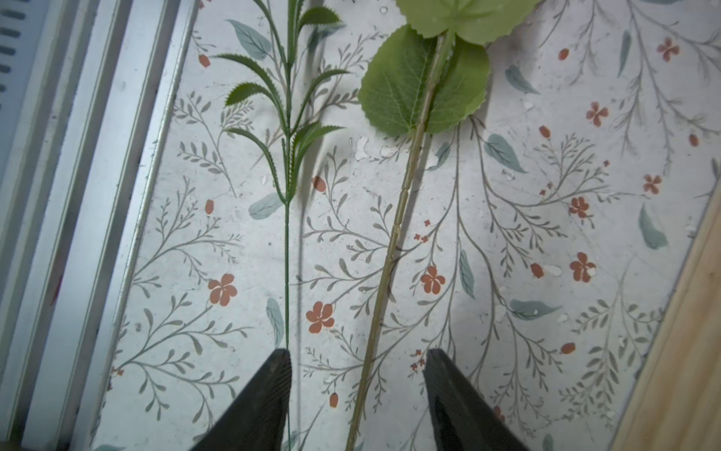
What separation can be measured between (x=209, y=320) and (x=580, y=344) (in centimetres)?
23.6

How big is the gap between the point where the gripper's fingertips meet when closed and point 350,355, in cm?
7.0

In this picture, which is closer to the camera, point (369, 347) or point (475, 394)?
point (475, 394)

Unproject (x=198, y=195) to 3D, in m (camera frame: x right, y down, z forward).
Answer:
(-0.102, -0.015, 0.161)

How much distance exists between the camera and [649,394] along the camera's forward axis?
0.161 meters

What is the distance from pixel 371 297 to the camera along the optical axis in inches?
6.29

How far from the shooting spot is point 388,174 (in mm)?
162

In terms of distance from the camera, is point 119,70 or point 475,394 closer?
point 475,394

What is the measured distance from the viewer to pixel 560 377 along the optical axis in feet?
0.524

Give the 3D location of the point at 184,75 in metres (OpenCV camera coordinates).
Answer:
(-0.112, -0.087, 0.162)

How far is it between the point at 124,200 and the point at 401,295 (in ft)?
0.611

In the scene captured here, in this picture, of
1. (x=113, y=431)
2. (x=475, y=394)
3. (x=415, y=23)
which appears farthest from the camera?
(x=113, y=431)

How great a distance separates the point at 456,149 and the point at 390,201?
5.3cm

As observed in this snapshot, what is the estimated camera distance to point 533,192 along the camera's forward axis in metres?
0.163

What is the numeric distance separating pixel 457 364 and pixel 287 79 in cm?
19.1

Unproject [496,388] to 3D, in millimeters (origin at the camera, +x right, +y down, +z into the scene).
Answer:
(88, 99, 159)

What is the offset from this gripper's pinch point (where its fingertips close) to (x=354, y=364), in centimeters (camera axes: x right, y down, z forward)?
(-0.3, 3.4, 6.4)

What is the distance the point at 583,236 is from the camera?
0.162 m

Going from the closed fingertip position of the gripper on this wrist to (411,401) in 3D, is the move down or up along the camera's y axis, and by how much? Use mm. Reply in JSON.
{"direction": "down", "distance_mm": 55}

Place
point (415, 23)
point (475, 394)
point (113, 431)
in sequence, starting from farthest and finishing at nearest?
point (113, 431), point (415, 23), point (475, 394)

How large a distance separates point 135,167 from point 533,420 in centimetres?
29.5

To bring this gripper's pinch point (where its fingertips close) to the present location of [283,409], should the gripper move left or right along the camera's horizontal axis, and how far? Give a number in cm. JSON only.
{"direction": "left", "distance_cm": 2.5}

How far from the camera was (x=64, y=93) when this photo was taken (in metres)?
0.160

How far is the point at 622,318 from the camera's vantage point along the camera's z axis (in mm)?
161

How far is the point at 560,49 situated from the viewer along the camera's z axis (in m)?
0.165

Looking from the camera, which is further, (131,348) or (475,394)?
(131,348)

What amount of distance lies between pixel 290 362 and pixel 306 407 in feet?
0.311
